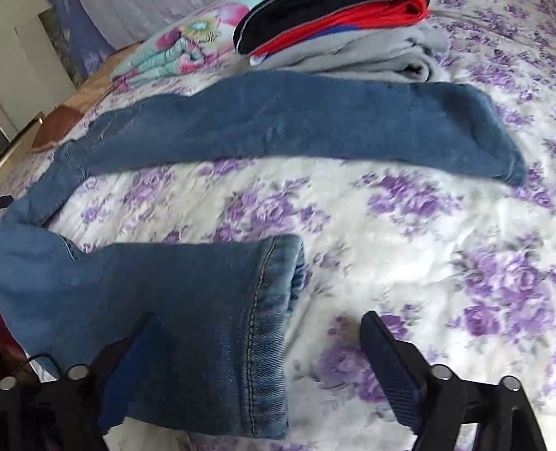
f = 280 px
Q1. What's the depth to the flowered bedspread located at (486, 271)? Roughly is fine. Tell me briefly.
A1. Around 120 mm.

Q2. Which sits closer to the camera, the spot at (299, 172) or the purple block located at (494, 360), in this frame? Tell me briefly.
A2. I can't spot any purple block.

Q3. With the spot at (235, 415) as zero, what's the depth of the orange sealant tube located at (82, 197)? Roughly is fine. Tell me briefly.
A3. No orange sealant tube in view, so I can't say.

